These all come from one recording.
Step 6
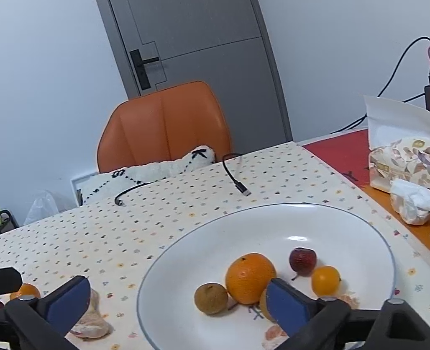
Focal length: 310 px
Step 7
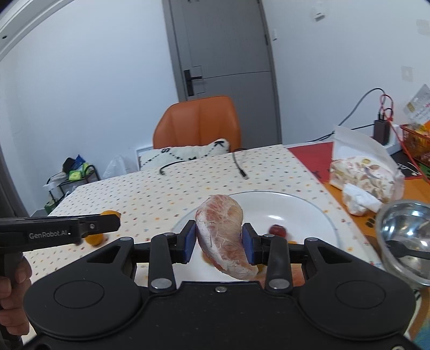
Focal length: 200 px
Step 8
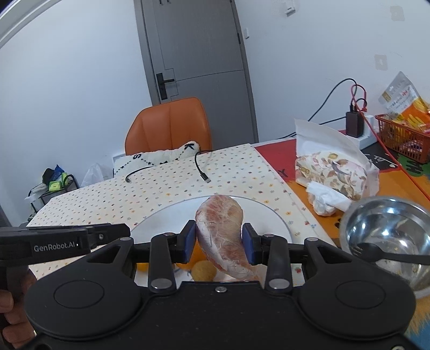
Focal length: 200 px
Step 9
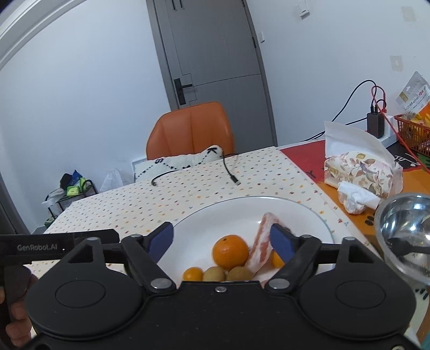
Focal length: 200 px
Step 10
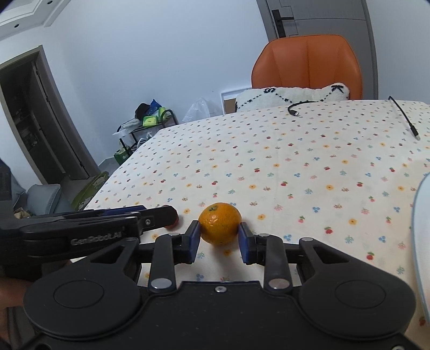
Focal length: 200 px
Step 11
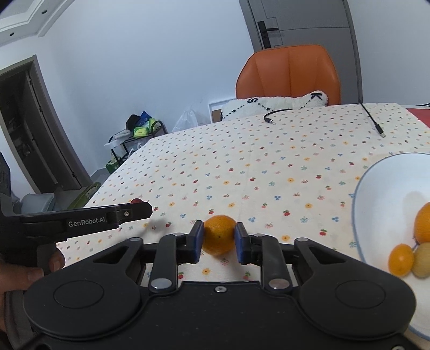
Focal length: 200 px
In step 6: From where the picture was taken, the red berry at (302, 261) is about 0.25 meters away.
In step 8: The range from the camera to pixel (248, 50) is 1.48 meters.
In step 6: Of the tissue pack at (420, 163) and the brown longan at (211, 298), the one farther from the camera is the tissue pack.
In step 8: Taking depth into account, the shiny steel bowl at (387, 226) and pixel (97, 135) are 1.98 meters apart.
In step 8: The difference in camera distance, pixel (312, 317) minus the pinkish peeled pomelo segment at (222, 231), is -0.08 meters.
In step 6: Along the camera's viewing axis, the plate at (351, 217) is 0.27 meters out.
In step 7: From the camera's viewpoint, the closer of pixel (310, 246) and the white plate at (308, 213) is pixel (310, 246).
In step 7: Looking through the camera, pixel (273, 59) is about 1.55 meters away.
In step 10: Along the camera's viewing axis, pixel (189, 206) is 0.24 meters out.
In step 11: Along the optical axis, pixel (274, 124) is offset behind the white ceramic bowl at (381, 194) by 0.25 meters.
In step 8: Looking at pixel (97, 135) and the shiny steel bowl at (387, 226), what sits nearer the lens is the shiny steel bowl at (387, 226).
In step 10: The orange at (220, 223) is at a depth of 0.14 meters.
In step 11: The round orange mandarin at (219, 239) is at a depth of 0.13 meters.
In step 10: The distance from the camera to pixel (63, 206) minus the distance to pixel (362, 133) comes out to 0.94 meters.
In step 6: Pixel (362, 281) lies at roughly 0.22 meters from the camera.
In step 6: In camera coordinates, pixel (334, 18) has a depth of 1.04 meters.
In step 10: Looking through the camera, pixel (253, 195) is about 0.22 meters away.
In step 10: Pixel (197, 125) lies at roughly 0.46 meters from the camera.
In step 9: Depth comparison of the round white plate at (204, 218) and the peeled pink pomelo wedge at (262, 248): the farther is the round white plate.
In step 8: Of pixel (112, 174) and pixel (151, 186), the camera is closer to pixel (151, 186).
